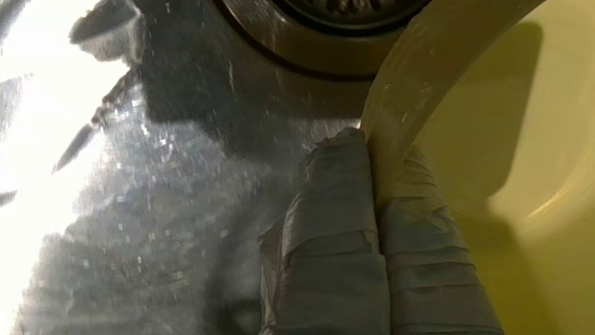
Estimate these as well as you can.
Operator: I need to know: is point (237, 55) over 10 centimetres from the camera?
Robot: Yes
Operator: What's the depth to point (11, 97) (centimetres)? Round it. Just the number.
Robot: 19
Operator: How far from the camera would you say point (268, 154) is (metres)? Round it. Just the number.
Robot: 0.22
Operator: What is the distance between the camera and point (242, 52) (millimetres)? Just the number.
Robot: 200
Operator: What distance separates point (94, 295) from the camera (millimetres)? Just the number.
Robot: 221
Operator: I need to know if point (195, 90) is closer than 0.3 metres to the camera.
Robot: Yes
